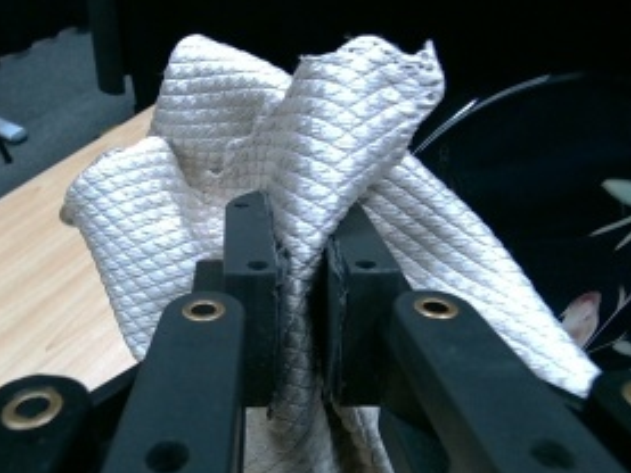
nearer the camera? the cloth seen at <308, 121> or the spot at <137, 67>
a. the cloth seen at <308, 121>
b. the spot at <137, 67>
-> a
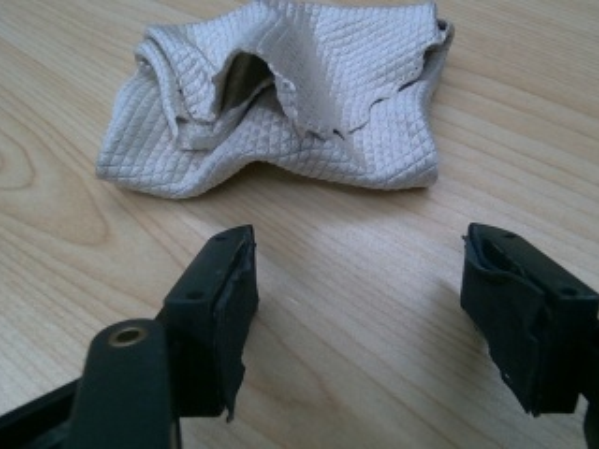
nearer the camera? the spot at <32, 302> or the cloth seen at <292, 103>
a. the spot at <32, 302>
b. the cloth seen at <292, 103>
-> b
